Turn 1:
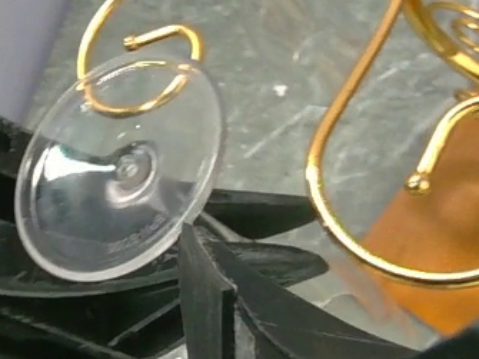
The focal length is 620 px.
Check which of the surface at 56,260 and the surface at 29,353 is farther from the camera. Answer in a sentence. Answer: The surface at 29,353 is the farther one.
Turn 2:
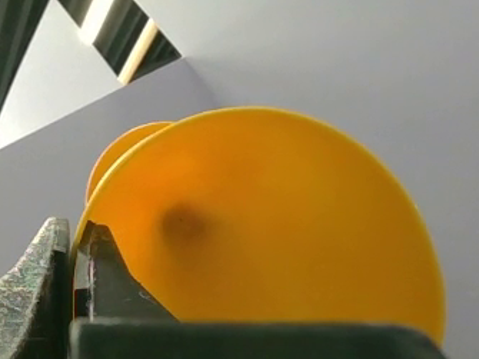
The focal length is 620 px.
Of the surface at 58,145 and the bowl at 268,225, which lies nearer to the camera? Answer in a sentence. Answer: The bowl at 268,225 is in front.
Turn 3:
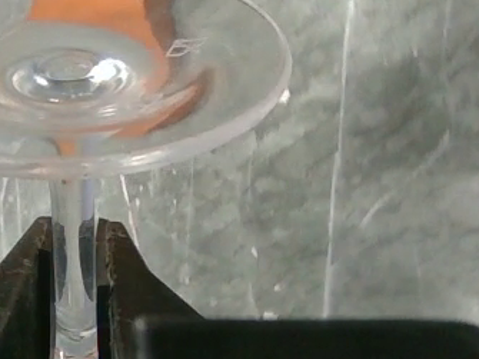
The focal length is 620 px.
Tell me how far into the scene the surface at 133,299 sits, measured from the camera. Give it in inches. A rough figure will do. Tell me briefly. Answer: Roughly 4 inches.
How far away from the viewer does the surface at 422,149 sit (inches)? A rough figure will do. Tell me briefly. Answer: Close to 8 inches.
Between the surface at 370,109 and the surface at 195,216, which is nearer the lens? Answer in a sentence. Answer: The surface at 370,109 is nearer the lens.
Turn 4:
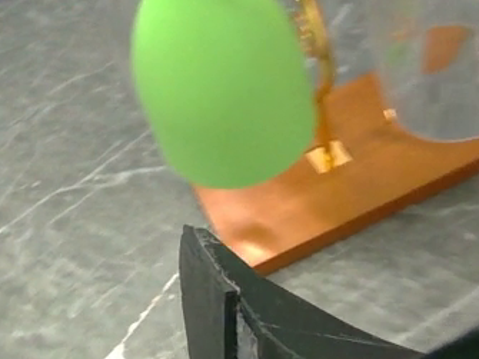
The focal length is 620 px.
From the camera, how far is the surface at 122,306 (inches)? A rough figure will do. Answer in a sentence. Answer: The surface at 122,306 sits about 19 inches away.
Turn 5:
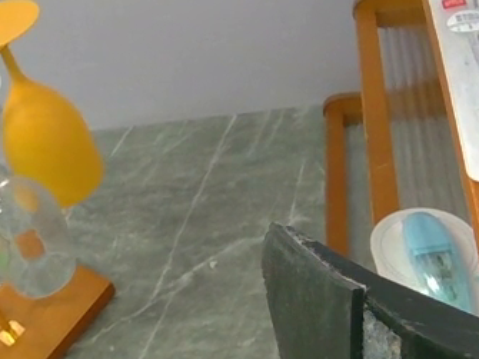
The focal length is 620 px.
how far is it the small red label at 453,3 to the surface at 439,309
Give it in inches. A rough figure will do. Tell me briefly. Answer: Roughly 15 inches.
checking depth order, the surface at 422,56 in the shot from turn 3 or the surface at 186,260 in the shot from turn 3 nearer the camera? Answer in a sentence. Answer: The surface at 422,56 in the shot from turn 3 sits closer.
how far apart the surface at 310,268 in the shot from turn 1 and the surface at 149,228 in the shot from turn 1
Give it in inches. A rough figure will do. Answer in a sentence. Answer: The distance is about 3 inches.
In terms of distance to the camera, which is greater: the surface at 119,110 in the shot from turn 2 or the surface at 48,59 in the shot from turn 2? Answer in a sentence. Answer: The farther one is the surface at 48,59 in the shot from turn 2.
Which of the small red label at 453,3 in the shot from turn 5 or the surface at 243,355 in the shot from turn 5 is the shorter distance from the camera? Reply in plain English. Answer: Looks like the small red label at 453,3 in the shot from turn 5.
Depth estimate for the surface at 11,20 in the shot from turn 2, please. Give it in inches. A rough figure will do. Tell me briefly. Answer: Depth: 108 inches.
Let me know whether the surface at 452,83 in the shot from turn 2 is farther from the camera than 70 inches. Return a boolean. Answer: false
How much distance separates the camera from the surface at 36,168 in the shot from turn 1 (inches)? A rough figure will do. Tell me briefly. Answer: Approximately 7 inches.
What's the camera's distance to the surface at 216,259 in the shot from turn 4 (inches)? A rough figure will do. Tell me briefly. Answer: Around 5 inches.
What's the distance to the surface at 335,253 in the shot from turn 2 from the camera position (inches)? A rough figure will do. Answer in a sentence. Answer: It's about 7 inches away.
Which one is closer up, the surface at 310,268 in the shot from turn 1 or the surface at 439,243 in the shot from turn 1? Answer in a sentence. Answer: The surface at 310,268 in the shot from turn 1 is the nearer one.
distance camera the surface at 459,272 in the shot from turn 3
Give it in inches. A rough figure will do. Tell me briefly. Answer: Approximately 8 inches.
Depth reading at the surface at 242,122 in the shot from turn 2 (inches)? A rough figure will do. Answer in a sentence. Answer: It's about 7 inches away.
